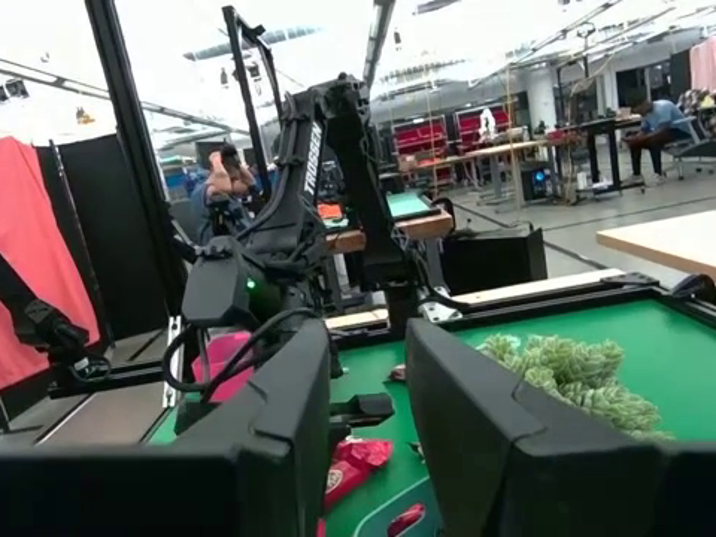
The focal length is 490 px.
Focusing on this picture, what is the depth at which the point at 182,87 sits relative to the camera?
4540 mm

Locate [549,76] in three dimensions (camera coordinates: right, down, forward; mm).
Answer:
(1925, -1939, 5024)

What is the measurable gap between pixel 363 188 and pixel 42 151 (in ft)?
12.28

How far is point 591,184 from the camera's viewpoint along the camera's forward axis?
5.00 metres

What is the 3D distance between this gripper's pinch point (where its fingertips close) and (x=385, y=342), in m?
0.69

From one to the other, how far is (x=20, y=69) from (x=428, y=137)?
3.63m

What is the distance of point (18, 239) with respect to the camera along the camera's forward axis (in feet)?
10.04

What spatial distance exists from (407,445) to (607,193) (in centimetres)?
520.7

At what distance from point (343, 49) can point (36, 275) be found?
11.263 ft

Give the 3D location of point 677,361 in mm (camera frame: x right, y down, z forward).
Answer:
(354, 104, 565)

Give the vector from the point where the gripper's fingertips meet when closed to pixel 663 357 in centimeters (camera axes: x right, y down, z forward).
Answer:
(34.7, 8.4, 47.3)

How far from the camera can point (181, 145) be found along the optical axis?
4809mm

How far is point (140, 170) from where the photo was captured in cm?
76.7

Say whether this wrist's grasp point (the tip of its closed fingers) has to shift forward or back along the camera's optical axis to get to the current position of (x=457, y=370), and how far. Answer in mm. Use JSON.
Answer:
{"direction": "back", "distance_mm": 30}

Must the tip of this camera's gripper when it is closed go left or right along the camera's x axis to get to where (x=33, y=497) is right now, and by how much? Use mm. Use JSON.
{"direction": "left", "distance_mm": 24}

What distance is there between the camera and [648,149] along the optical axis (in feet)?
15.60

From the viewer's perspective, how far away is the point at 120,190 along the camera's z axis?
352.7 cm

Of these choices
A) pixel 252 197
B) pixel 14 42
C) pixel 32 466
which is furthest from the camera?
pixel 14 42

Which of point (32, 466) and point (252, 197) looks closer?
point (32, 466)

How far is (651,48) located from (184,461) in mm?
6110

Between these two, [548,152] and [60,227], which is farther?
[548,152]

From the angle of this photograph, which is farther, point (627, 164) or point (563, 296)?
point (627, 164)

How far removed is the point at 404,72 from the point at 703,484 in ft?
17.56

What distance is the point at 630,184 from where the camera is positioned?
492.6 cm

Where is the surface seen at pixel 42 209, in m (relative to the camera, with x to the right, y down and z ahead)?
(-2.274, -0.426, 3.292)

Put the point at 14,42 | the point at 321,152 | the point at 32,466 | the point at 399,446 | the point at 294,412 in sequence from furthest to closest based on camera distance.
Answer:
the point at 14,42 → the point at 321,152 → the point at 399,446 → the point at 294,412 → the point at 32,466

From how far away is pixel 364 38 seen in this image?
4732mm
